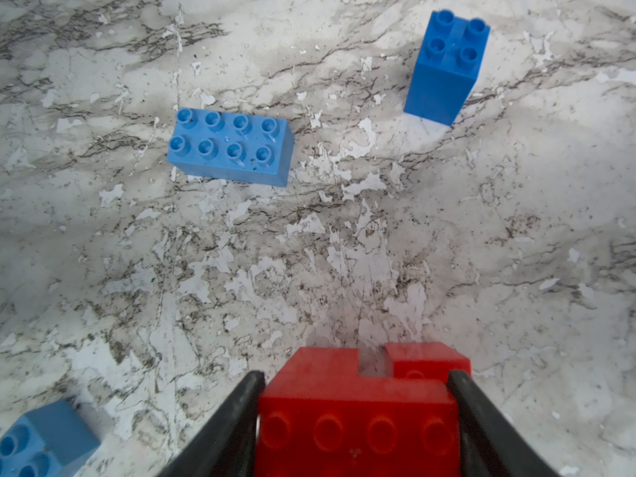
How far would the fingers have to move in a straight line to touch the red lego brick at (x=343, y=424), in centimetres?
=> about 2.4 cm
